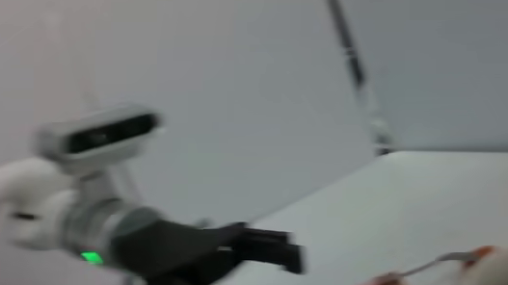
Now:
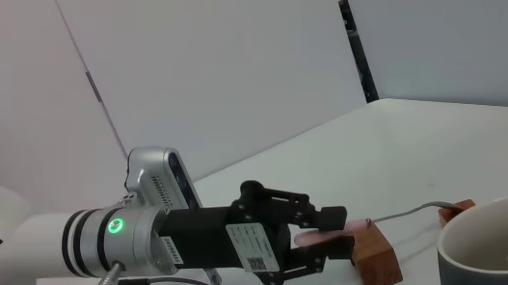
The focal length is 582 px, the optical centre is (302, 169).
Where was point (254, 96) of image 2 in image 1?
[271, 154]
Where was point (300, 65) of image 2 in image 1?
[314, 123]
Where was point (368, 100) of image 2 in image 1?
[381, 152]
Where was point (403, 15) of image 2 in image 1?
[412, 72]
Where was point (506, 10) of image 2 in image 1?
out of view
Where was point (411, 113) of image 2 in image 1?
[425, 165]
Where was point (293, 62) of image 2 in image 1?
[307, 119]
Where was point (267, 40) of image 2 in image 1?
[282, 100]
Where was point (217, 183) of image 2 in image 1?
hidden
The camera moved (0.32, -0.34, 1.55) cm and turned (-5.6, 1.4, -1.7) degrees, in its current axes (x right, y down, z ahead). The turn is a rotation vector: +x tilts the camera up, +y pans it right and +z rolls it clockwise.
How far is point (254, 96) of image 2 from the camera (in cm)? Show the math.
Match in image 1: (271, 154)
Lens distortion: small
With the camera's turn undone = (271, 154) rotated by (5.6, -1.4, 1.7) degrees = (258, 96)
Shift in x = 258 - 254 = 4 px, too small to triangulate
Depth by eye: about 92.0 cm
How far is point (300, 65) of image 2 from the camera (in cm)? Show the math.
Match in image 1: (314, 123)
Lens distortion: small
With the camera's turn undone = (314, 123) rotated by (5.6, -1.4, 1.7) degrees = (302, 65)
Shift in x = 302 - 300 = 2 px, too small to triangulate
Depth by eye: about 94.1 cm
